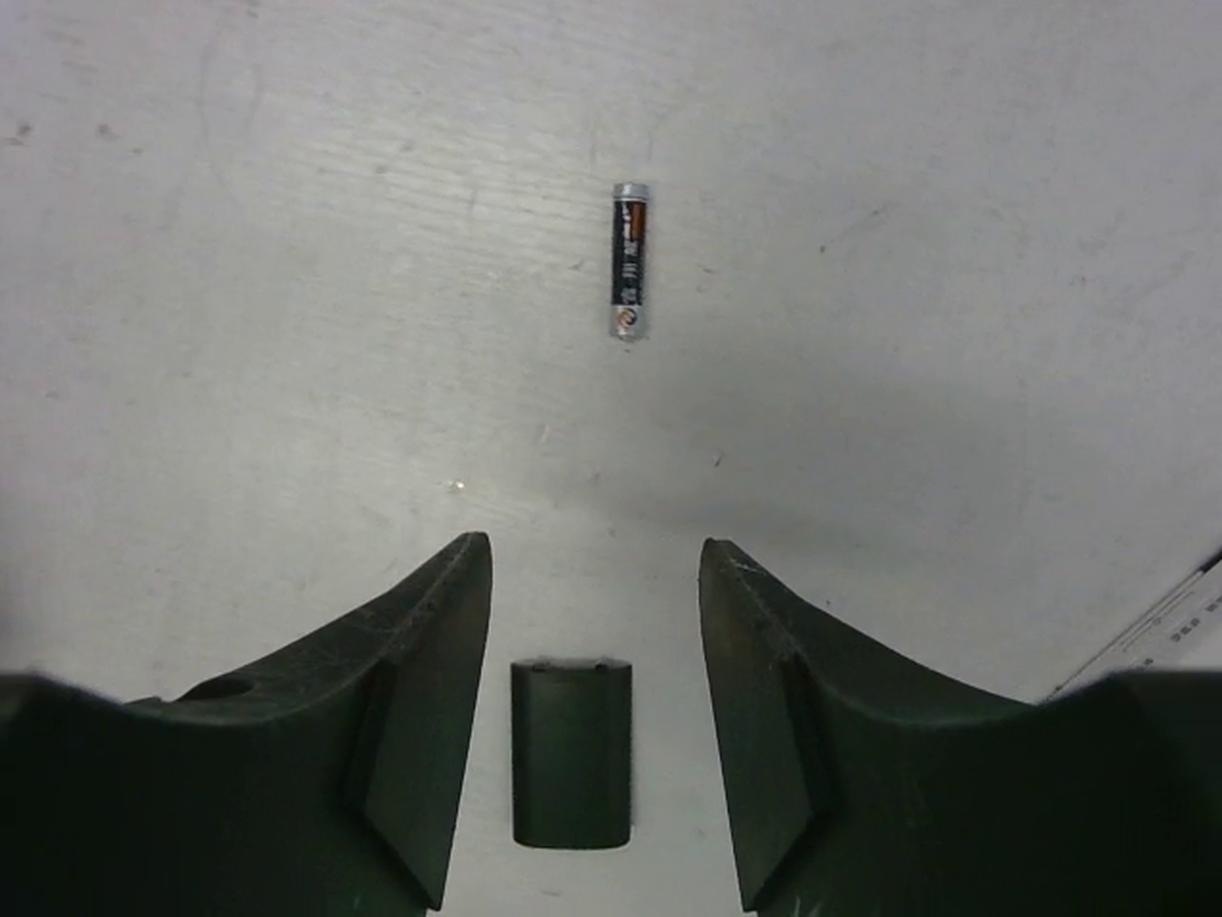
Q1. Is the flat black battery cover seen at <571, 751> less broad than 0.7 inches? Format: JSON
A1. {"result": false}

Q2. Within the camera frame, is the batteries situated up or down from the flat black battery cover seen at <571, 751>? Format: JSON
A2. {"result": "up"}

